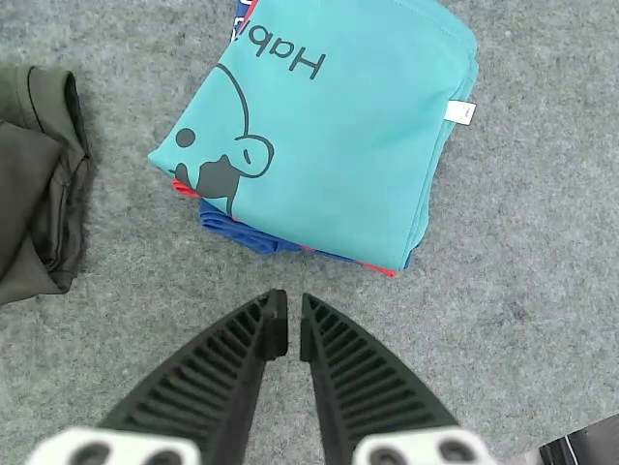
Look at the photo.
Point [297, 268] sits 11.5 inches from the camera.
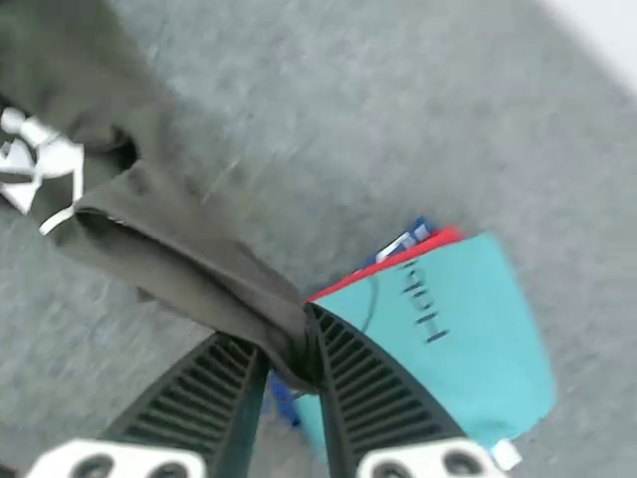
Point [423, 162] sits 13.7 inches from the camera.
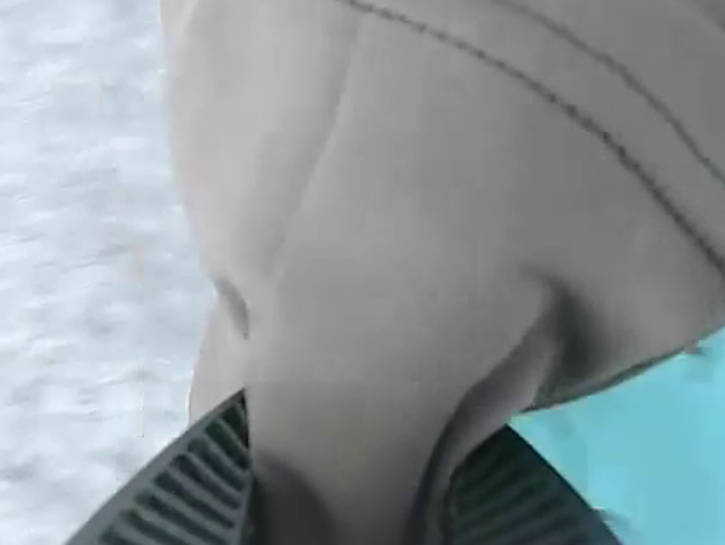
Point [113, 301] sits 12.1 inches from the camera.
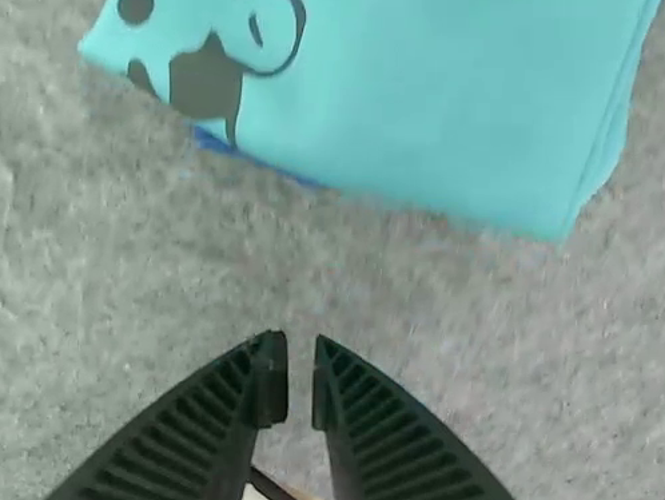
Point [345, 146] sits 6.5 inches from the camera.
